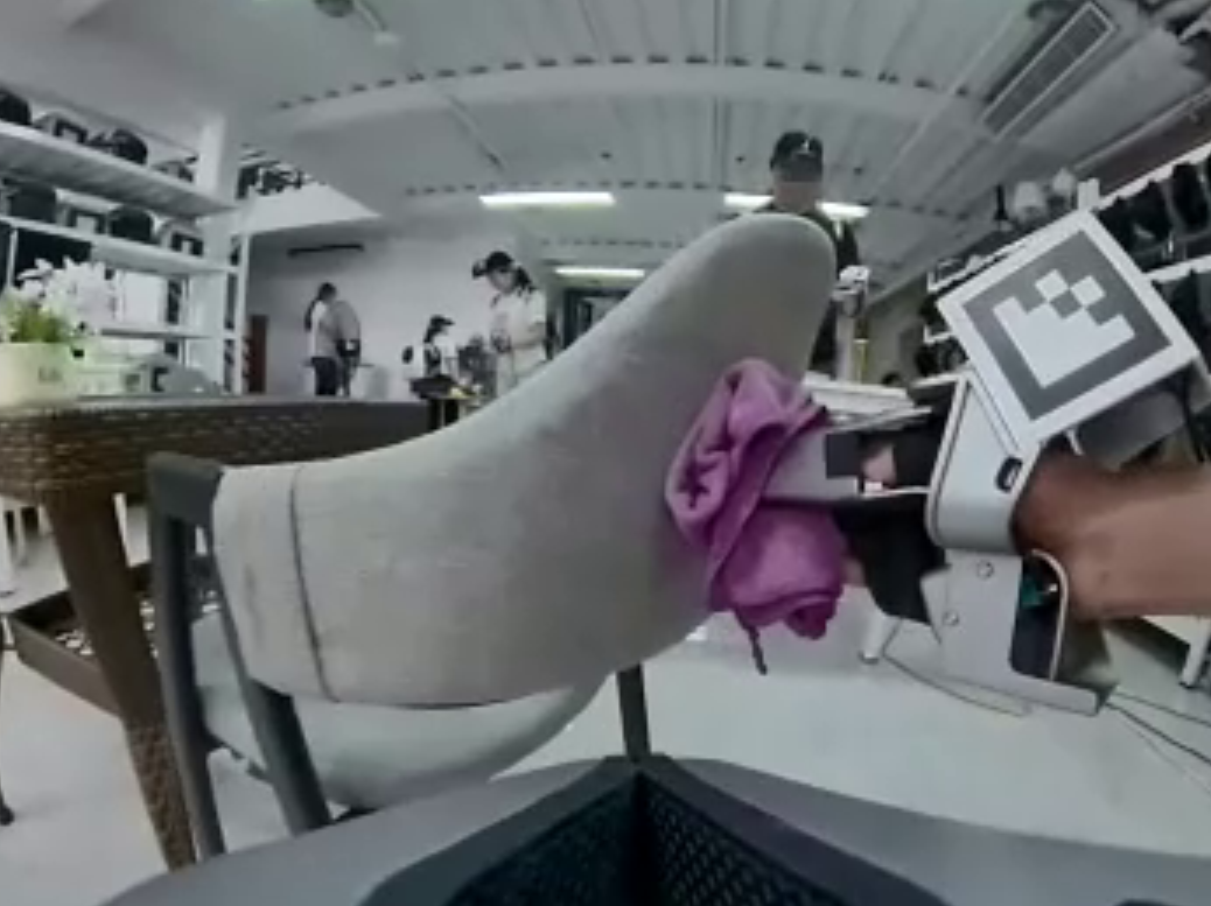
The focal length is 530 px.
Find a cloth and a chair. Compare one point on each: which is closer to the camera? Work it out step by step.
Cloth: at (754, 508), depth ≈ 26.0 cm
Chair: at (505, 536), depth ≈ 22.9 cm
Depths: 22.9 < 26.0
Answer: chair
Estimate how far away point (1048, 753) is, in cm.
100.8
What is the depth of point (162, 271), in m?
2.53
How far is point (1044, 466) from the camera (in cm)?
14.5
